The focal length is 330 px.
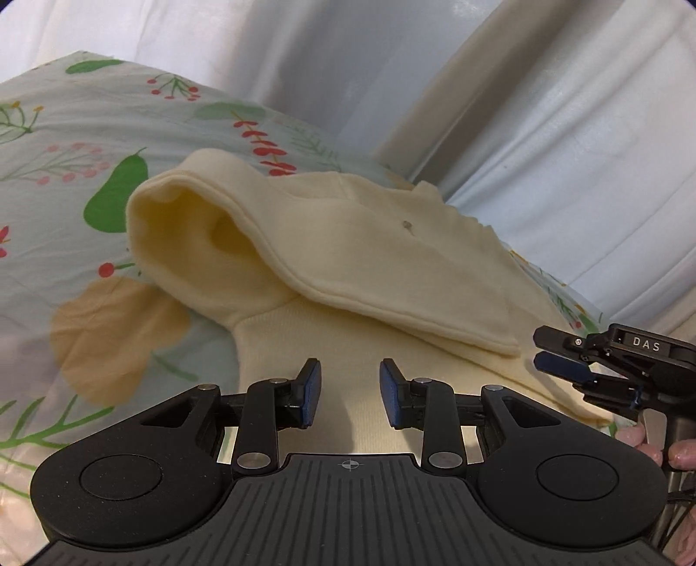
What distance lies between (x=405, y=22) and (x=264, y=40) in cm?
17.3

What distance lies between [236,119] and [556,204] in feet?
1.563

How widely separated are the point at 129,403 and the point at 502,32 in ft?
1.485

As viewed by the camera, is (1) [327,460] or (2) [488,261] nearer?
(1) [327,460]

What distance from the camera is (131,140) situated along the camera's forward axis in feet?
0.694

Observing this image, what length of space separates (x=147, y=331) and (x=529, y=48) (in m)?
0.465

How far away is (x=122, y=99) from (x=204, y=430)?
0.340m

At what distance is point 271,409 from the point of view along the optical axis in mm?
83

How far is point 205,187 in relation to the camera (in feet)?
0.414

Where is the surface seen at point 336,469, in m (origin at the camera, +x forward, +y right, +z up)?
(0.058, -0.002, -0.036)

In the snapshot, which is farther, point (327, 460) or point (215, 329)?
point (215, 329)

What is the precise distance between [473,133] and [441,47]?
128mm

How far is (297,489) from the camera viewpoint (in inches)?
2.03

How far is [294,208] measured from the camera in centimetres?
19.5

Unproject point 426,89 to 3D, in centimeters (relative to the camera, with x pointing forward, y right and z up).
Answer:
(31.9, 8.9, 22.8)

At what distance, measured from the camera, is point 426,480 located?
0.175 ft

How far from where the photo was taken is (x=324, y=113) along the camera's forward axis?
1.251ft

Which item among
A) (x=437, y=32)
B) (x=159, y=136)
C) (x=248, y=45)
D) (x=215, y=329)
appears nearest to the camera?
(x=215, y=329)

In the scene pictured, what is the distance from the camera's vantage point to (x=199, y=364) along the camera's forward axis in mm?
149

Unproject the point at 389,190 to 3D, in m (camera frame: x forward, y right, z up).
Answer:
(0.331, 0.042, 0.102)

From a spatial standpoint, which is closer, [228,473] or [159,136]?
[228,473]

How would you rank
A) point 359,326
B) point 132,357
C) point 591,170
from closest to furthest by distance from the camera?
point 132,357 → point 359,326 → point 591,170

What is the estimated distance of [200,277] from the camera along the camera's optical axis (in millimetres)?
161
